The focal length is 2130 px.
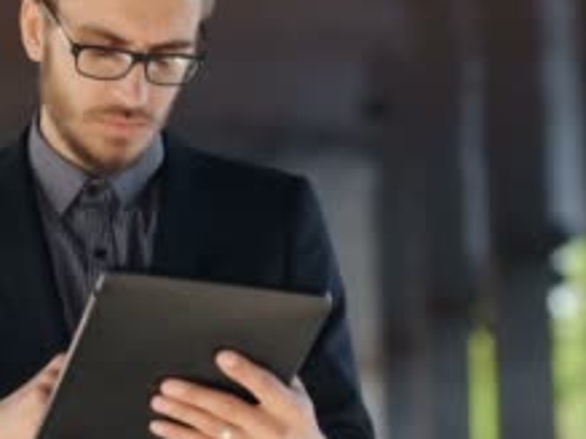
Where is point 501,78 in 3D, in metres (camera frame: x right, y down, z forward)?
(1.78, -1.21, 18.40)

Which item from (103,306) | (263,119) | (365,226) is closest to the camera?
(103,306)

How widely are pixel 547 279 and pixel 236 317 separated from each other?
22.4 metres

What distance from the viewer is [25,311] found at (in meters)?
2.36

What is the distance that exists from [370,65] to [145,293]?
17.0m

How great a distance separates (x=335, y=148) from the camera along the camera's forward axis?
23629 millimetres

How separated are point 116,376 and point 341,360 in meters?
0.41

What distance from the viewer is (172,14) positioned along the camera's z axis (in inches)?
91.6

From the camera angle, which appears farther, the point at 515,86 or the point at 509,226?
the point at 509,226

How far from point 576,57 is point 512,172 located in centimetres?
512

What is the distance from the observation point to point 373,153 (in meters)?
23.9

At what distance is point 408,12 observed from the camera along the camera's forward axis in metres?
16.4

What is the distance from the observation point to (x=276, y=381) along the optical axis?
2.16 m

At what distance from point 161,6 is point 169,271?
296 millimetres

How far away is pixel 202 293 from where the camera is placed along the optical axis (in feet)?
6.84

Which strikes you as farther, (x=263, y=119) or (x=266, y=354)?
(x=263, y=119)

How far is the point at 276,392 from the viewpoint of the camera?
2157 millimetres

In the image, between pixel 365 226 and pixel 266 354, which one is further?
pixel 365 226

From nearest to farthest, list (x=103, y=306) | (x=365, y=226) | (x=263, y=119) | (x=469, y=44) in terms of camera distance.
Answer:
(x=103, y=306) < (x=469, y=44) < (x=263, y=119) < (x=365, y=226)

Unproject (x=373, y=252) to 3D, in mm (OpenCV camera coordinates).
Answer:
(1033, 430, 27722)

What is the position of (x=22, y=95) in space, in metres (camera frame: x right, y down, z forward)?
(-2.51, -1.15, 19.61)

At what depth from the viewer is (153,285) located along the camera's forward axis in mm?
2057

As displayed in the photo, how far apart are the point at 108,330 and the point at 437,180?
21.3 meters
